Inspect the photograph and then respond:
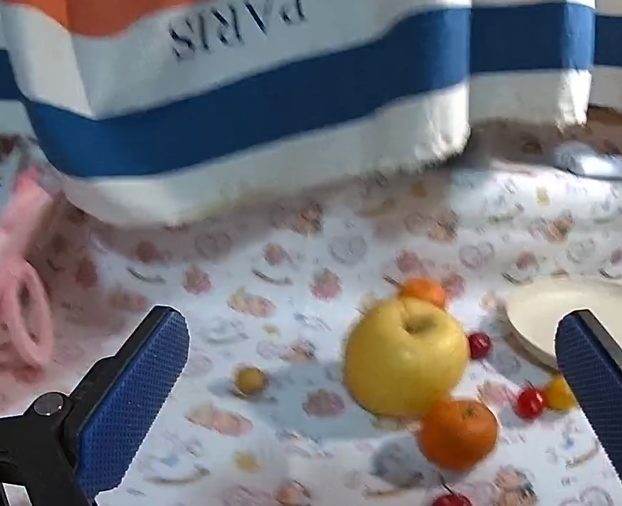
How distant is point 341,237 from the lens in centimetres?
42.8

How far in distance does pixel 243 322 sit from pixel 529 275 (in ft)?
1.016

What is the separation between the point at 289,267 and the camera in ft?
1.452

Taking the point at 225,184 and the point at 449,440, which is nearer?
the point at 449,440

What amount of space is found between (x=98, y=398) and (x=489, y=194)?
0.399 meters

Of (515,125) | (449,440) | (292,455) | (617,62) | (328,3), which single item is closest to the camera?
(449,440)

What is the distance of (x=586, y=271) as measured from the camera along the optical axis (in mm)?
439

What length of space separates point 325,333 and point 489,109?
25.9 centimetres

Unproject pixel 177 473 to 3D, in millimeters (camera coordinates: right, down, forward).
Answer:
(-87, 142, 245)

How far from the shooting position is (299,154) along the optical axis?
0.354 metres

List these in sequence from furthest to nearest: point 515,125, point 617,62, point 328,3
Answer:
point 515,125 > point 617,62 > point 328,3

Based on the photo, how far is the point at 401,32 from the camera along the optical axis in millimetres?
288

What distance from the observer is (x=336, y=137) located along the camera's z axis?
0.351m

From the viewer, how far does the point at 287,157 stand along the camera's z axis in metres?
0.354

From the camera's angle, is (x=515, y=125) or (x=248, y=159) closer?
(x=248, y=159)

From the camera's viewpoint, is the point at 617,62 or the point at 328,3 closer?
the point at 328,3

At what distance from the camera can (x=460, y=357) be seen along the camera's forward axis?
280 mm

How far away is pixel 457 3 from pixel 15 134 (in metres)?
0.481

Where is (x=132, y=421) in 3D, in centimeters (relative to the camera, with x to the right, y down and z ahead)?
(-3.9, 3.7, 8.5)

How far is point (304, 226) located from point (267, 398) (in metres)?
0.172

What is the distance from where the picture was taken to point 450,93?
0.295 meters

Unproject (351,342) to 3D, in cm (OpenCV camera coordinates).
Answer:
(2.7, 6.2, 29.6)

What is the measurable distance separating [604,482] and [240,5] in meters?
0.457
